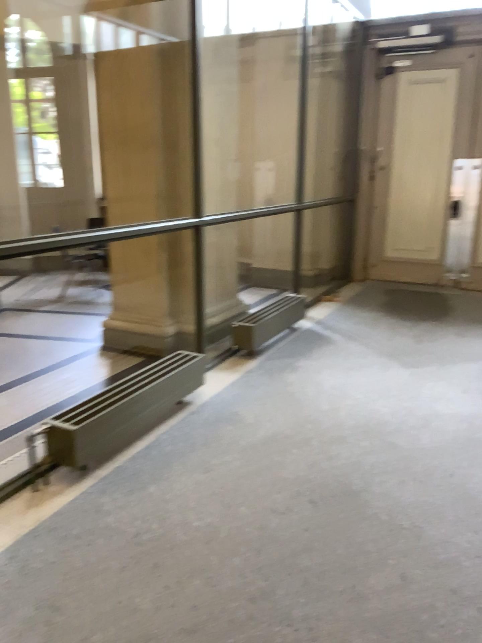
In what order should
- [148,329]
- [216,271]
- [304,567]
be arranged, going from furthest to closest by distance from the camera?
[216,271] → [148,329] → [304,567]

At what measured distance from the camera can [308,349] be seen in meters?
4.63

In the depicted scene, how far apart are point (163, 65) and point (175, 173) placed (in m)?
0.80

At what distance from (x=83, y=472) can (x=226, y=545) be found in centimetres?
92

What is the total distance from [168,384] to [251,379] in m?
0.92

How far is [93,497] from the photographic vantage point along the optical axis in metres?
2.52

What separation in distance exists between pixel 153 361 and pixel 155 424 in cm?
52

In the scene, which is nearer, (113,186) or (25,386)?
(25,386)

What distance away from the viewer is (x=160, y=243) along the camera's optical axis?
450 centimetres

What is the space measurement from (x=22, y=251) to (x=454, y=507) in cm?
228

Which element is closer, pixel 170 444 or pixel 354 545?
pixel 354 545

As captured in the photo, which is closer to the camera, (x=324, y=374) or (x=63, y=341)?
(x=324, y=374)

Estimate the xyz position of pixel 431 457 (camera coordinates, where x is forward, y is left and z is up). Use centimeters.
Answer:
(287, -101, -73)

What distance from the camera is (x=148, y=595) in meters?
1.93

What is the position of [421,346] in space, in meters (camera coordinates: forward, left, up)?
(4.66, -1.56, -0.23)

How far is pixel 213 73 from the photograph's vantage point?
450cm

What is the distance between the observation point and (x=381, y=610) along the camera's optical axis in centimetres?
187

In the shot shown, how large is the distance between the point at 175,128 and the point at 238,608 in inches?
137

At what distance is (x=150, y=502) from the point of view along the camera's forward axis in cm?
248

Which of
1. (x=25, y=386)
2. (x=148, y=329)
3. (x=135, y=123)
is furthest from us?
(x=148, y=329)

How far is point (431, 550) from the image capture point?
2172 millimetres

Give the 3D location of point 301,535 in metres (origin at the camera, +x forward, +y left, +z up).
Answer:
(2.26, -0.25, -0.90)

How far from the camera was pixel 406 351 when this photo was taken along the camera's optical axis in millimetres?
4551
